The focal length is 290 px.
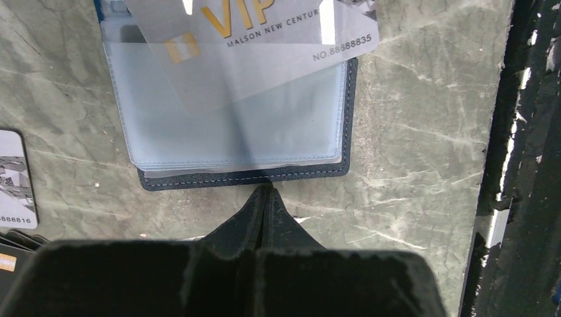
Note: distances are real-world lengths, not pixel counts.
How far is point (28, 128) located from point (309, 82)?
12.8 centimetres

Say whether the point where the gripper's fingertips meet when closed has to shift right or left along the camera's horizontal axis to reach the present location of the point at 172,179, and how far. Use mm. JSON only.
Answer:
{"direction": "left", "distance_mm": 45}

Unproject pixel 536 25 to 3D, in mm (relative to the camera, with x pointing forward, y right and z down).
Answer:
(128, 116, -61)

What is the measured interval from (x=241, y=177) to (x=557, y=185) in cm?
18.4

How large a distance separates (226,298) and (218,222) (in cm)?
11.0

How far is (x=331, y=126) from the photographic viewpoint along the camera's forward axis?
13.1 cm

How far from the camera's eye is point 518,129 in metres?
0.149

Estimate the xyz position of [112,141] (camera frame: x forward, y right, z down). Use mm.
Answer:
(134, -79, -9)

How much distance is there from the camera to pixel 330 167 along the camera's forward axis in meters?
0.145

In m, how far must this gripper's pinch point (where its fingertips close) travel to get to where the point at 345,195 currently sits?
0.043

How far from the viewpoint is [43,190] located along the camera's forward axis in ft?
0.464

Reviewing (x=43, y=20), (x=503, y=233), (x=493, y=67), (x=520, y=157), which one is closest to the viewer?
(x=43, y=20)

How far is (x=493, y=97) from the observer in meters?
0.141

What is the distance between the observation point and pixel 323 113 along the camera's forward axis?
12.7cm

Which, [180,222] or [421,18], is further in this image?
[180,222]

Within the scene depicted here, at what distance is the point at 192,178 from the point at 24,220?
0.304ft

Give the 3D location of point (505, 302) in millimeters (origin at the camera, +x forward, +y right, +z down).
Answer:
(209, 167, 105)

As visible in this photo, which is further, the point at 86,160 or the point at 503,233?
the point at 503,233

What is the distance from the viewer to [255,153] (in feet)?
0.430

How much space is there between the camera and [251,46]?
4.32 inches

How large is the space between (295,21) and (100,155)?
109 millimetres

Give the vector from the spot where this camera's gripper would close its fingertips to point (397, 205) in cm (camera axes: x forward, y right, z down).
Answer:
(1.5, 7.4, 0.8)

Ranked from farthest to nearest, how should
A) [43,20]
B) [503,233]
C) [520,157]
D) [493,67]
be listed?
[503,233], [520,157], [493,67], [43,20]

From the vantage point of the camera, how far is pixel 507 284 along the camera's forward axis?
0.200 m

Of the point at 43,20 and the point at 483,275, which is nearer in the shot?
the point at 43,20

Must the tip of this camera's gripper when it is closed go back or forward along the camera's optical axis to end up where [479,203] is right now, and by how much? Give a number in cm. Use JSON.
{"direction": "forward", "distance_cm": 2.0}
